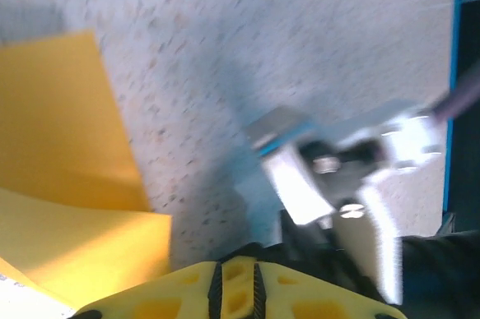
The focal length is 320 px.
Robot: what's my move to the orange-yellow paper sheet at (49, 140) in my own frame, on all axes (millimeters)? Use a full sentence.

In the tool frame, the orange-yellow paper sheet at (49, 140) is offset from the fingertips by 67 millimetres to the left, 28 millimetres up and 35 millimetres forward.

